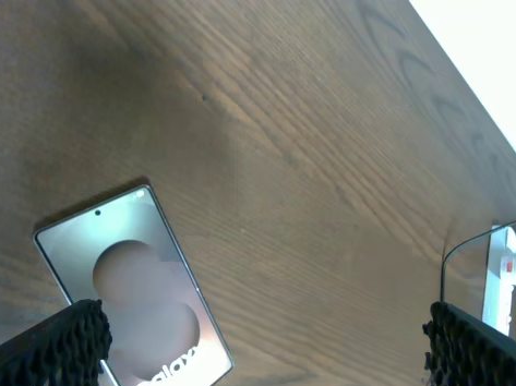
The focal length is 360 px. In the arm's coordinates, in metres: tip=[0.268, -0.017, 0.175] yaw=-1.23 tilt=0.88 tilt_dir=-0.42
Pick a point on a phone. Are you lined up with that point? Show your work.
Phone: at (109, 249)
Going straight down, the gripper lands at: (100, 275)
Error right in the image ≈ 0.004 m
Error up in the image ≈ 0.018 m
Image right, in the arm's axes = (cos(yaw), sin(yaw)) = (cos(-1.23), sin(-1.23)) = (0.334, -0.942)
Image up, in the arm's axes = (-sin(yaw), cos(yaw)) = (0.942, 0.334)
Move = error right * image right + error up * image up = 0.004 * (0.334, -0.942) + 0.018 * (0.942, 0.334) = (0.018, 0.002) m
New position = tip + move = (0.268, -0.017) + (0.018, 0.002) = (0.286, -0.015) m
Distance to move = sqrt(0.018^2 + 0.002^2) = 0.018 m
Lined up (within 0.02 m)? 0.018 < 0.02, so yes
